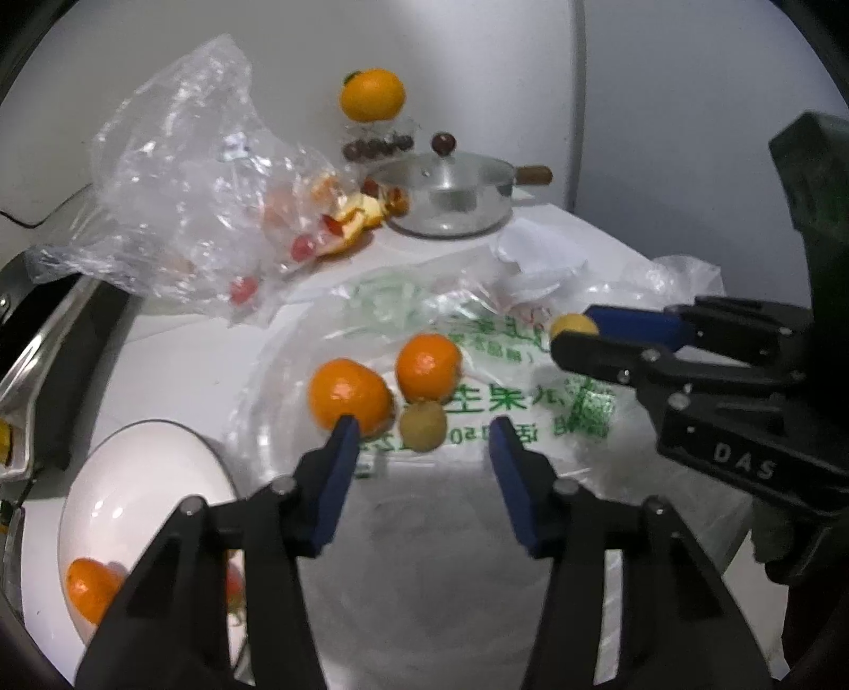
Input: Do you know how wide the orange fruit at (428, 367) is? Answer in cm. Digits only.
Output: 3.5
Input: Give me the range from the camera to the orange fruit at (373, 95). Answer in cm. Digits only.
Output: 34.9
